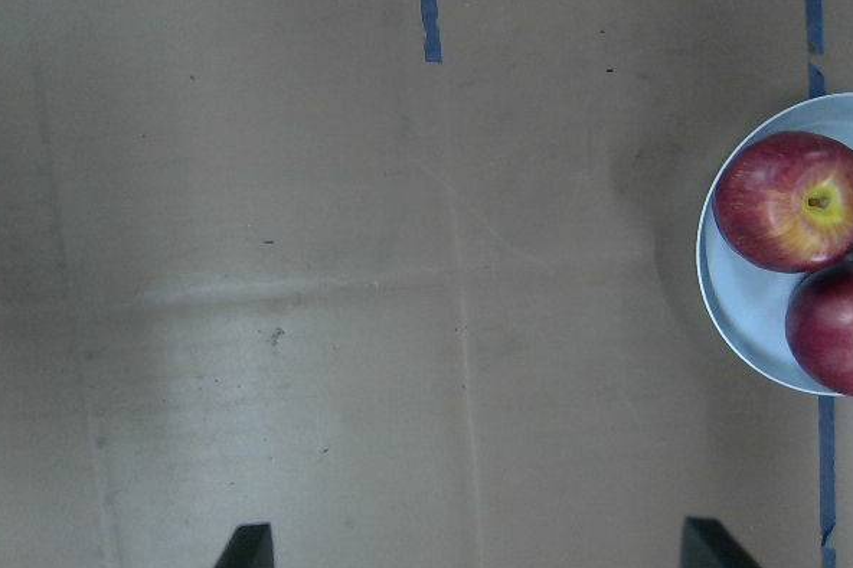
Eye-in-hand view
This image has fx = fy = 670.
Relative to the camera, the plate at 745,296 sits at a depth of 41.6 cm.
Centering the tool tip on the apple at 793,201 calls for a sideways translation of 18.1 cm to the right.
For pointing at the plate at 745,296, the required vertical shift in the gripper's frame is up.
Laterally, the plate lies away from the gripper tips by 18.7 cm to the right.
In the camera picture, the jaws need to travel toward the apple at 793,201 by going up.
